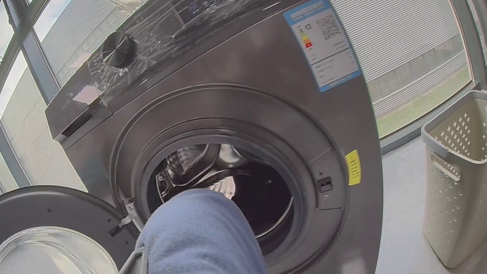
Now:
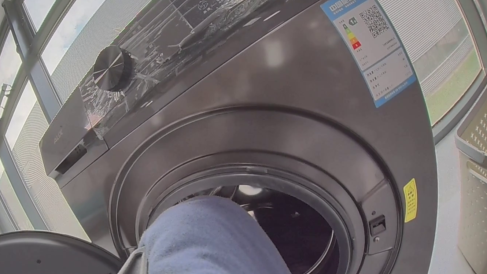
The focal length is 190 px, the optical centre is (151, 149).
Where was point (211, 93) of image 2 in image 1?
[195, 73]
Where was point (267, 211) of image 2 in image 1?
[245, 177]
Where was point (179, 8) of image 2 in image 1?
[174, 6]
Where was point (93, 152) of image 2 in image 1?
[98, 117]
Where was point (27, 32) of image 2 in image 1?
[20, 2]
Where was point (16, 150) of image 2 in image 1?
[5, 121]
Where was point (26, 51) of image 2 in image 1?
[19, 22]
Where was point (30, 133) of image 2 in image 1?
[19, 103]
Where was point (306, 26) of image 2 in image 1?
[270, 28]
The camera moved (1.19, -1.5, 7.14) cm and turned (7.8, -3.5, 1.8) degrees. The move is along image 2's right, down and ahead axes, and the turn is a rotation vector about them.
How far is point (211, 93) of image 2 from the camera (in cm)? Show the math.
Match in image 1: (195, 73)
Lens distortion: small
Corrected for the turn = (195, 73) rotated by (-7.8, 3.5, -1.8) degrees = (203, 99)
Shift in x = 203 - 211 = -8 px, too small to triangulate
Depth: about 19.0 cm
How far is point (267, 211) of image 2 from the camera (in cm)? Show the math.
Match in image 1: (245, 177)
Lens distortion: too large to triangulate
Depth: about 46.3 cm
